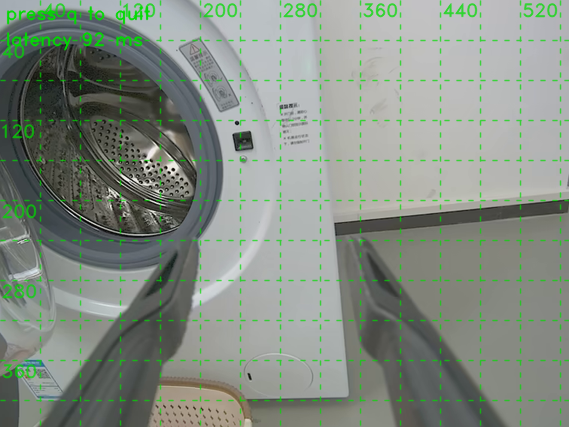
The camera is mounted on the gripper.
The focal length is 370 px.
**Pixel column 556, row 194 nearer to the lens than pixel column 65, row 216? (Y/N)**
N

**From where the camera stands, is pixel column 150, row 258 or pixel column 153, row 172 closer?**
Pixel column 150, row 258

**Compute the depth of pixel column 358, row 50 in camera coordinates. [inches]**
37.1 in

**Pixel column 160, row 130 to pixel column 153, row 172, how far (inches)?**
3.8 in

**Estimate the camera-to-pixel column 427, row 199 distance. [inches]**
43.2 in

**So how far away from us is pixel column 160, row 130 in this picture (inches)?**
32.8 in

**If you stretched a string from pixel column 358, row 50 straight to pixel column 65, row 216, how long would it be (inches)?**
30.3 in

